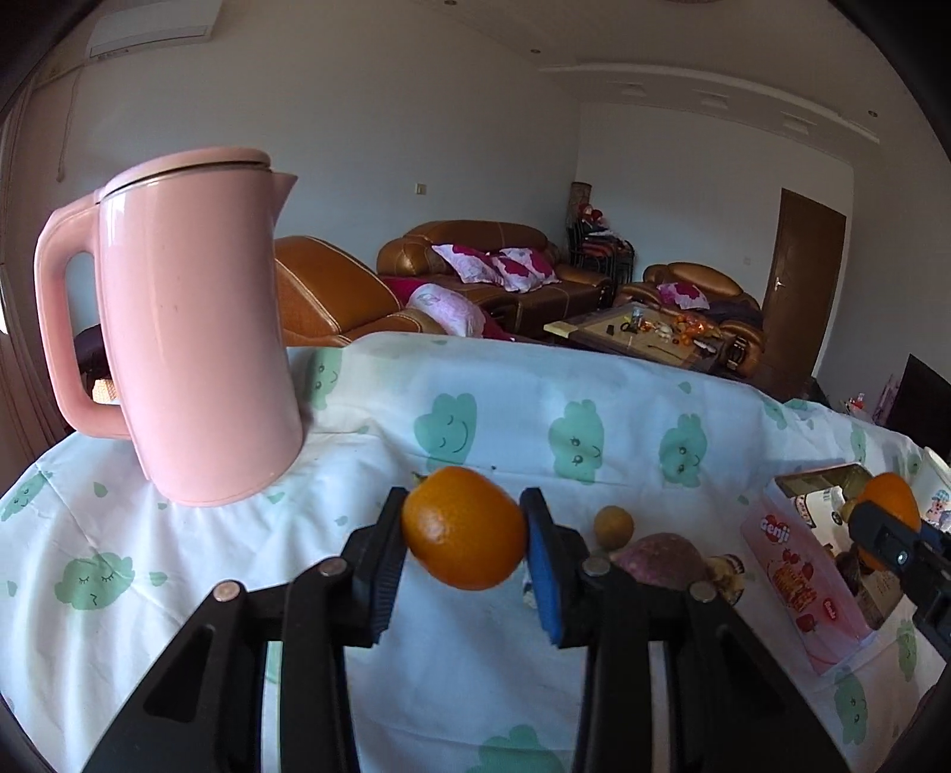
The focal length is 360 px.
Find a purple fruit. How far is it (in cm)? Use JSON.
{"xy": [661, 559], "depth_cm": 13.9}
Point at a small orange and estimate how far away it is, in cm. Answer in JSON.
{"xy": [463, 527], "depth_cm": 9.3}
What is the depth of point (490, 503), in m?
0.10
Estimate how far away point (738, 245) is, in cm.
291.1
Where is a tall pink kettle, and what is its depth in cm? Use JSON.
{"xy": [176, 234], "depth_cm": 12.4}
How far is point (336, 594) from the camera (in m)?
0.07
